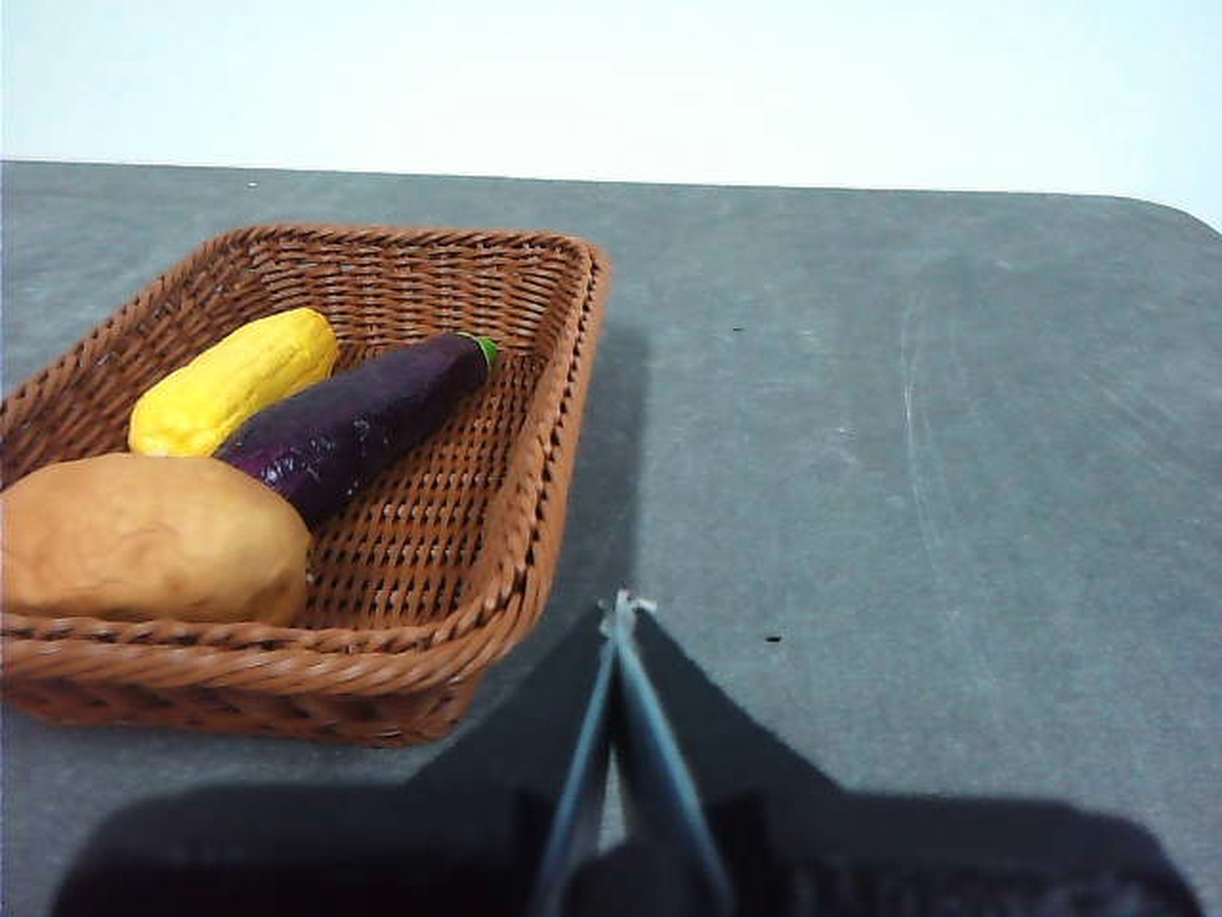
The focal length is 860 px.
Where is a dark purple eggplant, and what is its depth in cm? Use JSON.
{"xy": [316, 447], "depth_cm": 29.4}
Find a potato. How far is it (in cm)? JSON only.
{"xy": [121, 535], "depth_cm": 22.4}
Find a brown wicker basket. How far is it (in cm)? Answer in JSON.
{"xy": [434, 568], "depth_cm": 30.1}
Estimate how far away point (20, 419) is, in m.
0.28
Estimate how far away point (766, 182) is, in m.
0.72
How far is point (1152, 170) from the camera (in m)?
0.69
